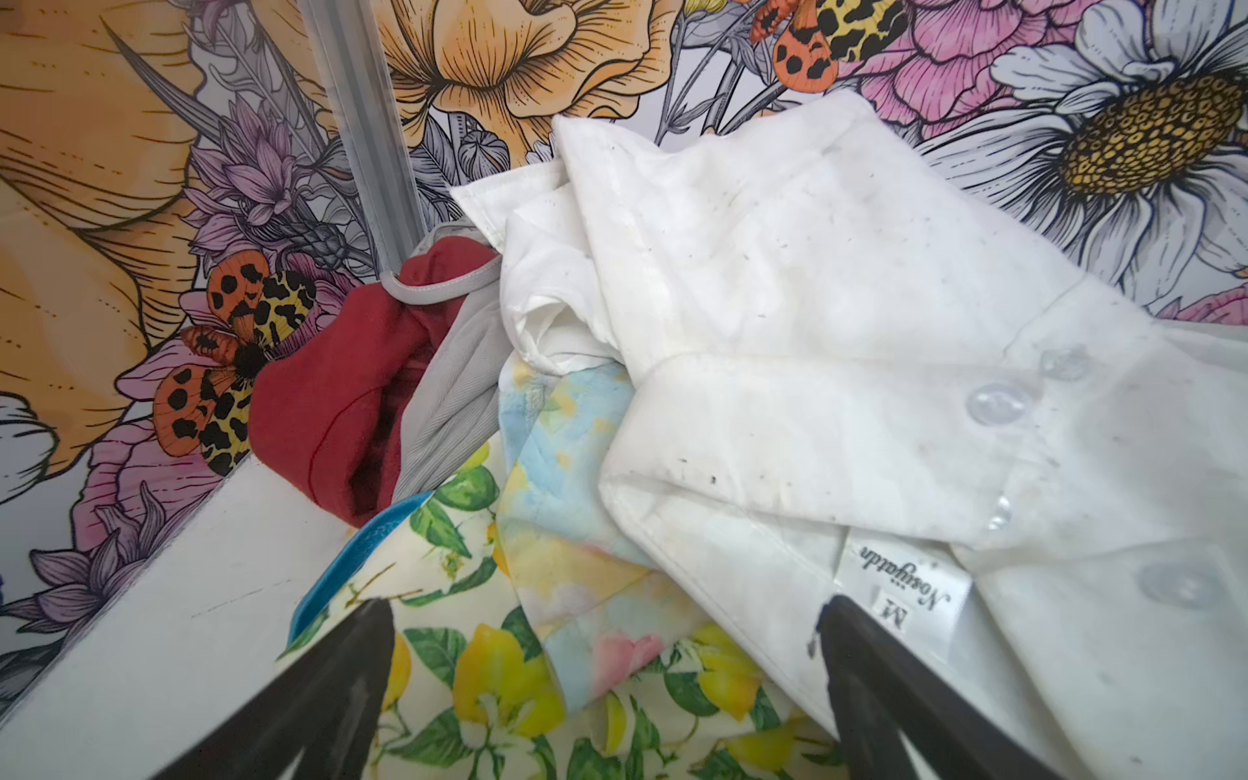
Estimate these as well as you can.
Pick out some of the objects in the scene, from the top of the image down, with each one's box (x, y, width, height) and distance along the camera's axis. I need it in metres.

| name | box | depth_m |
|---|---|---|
| white fabric garment | [525, 92, 723, 686] | 0.157 |
| red and gray garment | [250, 225, 260, 301] | 0.227 |
| pastel floral cloth | [497, 354, 212, 357] | 0.137 |
| pastel floral cloth | [278, 435, 570, 345] | 0.123 |

